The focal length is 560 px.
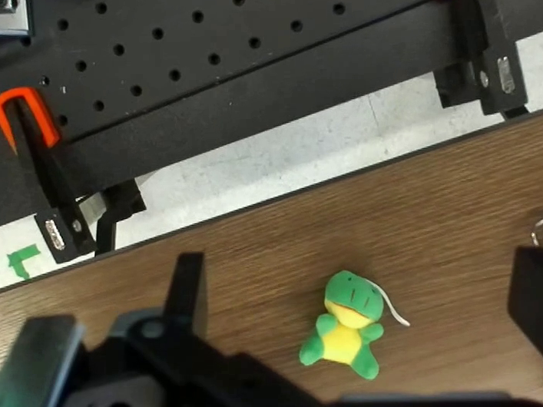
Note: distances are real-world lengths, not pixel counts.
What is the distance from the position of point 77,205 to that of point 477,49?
0.25 meters

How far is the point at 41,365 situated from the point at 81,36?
10.43 inches

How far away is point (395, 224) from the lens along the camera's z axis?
0.38 m

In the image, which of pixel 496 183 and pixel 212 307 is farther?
pixel 212 307

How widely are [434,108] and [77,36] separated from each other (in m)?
0.77

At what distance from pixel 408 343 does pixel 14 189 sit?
0.29 meters

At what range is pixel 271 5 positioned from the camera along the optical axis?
311 mm

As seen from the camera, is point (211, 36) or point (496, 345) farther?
point (496, 345)

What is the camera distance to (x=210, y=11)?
1.033 ft

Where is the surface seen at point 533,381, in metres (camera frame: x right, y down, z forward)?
(0.185, 0.126, 0.399)

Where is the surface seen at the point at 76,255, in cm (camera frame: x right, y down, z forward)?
(-11.8, 3.2, 34.1)

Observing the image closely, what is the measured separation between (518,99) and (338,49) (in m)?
0.10

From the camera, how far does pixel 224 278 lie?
40.1 centimetres

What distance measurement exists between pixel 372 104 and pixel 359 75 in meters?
0.69

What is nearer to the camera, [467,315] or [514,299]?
[514,299]

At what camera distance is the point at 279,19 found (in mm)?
312

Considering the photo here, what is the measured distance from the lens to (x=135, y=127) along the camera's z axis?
1.144 ft

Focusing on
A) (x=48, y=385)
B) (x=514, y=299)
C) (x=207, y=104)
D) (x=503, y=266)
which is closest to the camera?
(x=48, y=385)

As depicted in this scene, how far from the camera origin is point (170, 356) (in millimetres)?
108

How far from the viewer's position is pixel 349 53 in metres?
0.32

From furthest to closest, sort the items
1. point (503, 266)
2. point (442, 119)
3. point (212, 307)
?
point (442, 119), point (212, 307), point (503, 266)

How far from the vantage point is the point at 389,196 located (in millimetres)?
372

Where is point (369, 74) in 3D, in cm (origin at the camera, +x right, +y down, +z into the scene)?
(5.6, -7.4, 32.4)
